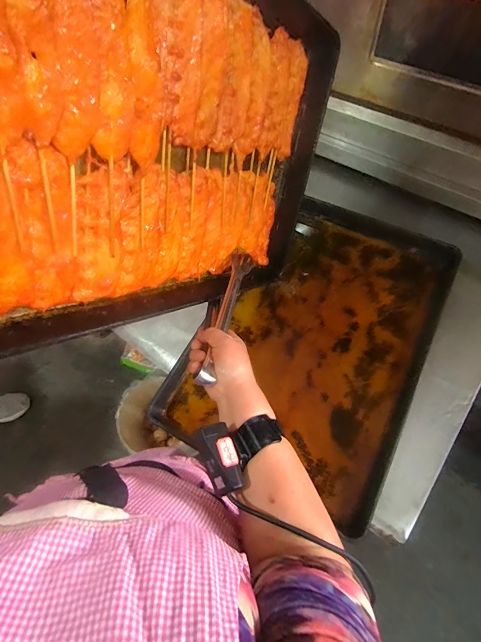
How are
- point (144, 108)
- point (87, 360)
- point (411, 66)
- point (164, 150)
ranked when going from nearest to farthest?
point (144, 108) → point (164, 150) → point (411, 66) → point (87, 360)

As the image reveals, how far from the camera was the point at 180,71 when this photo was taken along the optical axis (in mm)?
372

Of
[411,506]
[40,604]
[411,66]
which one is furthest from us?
[411,66]

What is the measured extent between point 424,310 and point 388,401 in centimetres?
20.5

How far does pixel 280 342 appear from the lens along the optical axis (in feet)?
2.237

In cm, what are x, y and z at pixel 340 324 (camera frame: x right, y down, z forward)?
(20.5, 0.7, 68.8)

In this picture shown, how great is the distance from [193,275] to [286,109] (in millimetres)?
309

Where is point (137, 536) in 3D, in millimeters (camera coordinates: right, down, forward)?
(-72, 149, 233)

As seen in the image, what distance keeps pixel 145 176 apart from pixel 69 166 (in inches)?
3.45

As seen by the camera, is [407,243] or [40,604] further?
[407,243]

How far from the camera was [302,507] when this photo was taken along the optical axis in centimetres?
32.9

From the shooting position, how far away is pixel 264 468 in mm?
348

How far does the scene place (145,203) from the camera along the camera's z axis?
0.409 metres

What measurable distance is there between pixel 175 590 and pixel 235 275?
41.7 centimetres

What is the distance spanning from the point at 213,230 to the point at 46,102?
272 millimetres

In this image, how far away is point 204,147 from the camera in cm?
45.7

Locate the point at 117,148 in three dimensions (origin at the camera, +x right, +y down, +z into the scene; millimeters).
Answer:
(-129, -182, 353)

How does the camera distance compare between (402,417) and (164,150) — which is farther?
(402,417)

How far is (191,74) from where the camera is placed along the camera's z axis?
38.2 cm

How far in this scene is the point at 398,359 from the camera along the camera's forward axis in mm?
648

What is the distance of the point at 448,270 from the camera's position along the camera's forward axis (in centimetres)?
69.4

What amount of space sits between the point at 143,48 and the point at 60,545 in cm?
43.1

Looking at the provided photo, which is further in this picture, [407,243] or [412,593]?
[412,593]
